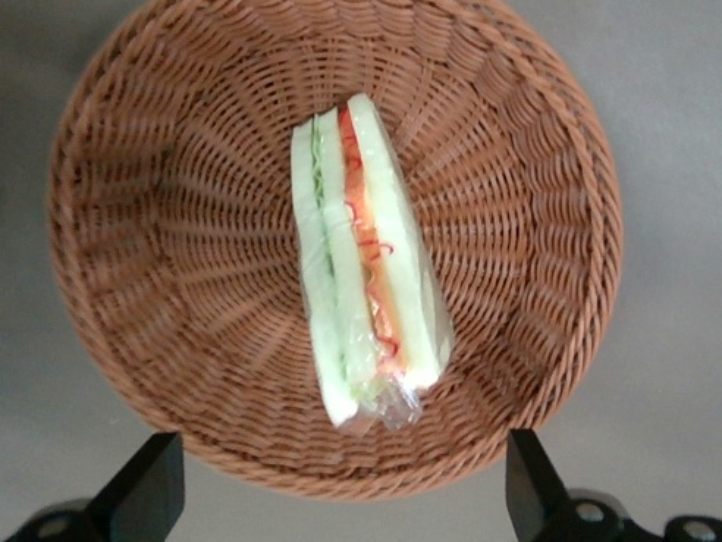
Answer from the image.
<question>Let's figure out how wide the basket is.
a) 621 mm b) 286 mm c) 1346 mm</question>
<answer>b</answer>
